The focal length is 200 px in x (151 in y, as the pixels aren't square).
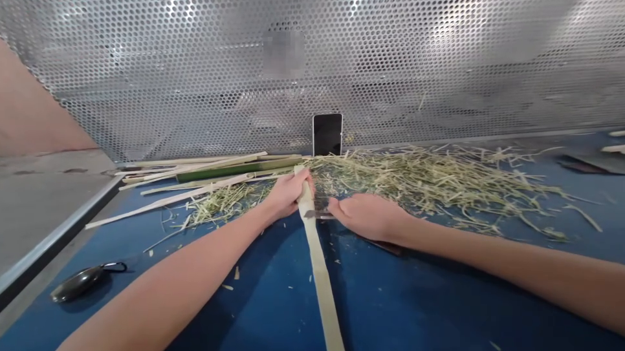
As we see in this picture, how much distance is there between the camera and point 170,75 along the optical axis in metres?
0.497

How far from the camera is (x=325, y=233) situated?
365mm

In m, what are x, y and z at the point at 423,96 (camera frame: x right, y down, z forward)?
(0.403, -0.394, 0.863)

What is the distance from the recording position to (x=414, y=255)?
13.11 inches

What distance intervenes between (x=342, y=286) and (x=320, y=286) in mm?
38

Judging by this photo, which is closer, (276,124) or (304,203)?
(304,203)

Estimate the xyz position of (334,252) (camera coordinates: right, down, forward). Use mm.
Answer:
(32, 161, 329)

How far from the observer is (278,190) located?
0.359 metres

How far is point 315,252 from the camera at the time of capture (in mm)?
294

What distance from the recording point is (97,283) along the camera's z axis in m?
0.226

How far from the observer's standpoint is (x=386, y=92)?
817mm

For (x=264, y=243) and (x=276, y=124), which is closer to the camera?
(x=264, y=243)

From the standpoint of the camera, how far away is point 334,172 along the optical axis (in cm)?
55.1

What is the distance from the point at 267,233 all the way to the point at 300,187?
0.129 meters

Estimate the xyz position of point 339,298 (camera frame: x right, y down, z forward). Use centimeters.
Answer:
(3.2, 20.9, 26.8)

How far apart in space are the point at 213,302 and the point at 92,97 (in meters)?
0.655

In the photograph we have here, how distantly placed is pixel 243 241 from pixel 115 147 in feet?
1.874

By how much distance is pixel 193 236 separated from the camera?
32.9cm

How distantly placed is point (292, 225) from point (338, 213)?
0.307ft

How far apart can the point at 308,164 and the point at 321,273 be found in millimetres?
367
